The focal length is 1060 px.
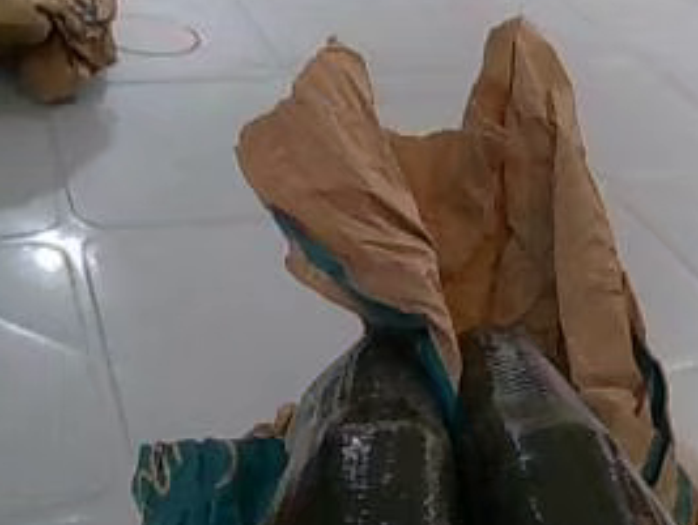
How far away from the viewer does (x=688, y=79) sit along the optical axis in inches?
22.95

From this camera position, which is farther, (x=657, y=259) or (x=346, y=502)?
(x=657, y=259)

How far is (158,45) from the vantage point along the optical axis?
471 millimetres

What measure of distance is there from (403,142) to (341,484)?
0.207 ft

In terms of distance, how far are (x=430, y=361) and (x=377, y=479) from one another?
0.101ft

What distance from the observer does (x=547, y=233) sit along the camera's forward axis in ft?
0.412

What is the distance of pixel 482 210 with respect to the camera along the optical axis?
0.127 meters

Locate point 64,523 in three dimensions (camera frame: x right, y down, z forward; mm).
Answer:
(-60, 55, 221)

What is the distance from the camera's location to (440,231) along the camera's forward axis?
12.6 centimetres

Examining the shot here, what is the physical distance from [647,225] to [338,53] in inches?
12.50

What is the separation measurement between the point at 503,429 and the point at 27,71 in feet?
1.151

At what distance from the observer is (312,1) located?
1.885 ft

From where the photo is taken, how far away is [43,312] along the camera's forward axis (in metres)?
0.285

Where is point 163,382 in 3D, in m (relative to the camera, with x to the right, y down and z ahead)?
(-0.047, 0.031, 0.268)

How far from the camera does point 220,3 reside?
0.541m

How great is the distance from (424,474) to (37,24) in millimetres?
334

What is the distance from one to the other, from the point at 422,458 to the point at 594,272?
0.057 metres

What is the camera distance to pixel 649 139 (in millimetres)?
489

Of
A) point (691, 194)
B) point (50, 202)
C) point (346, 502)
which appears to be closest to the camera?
point (346, 502)

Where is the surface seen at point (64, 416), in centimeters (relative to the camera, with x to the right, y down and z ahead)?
(-6.8, 3.7, 25.0)

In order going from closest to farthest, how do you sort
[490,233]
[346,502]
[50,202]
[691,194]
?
1. [346,502]
2. [490,233]
3. [50,202]
4. [691,194]

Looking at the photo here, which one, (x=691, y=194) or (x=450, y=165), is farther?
(x=691, y=194)

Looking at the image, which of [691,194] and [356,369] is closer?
[356,369]
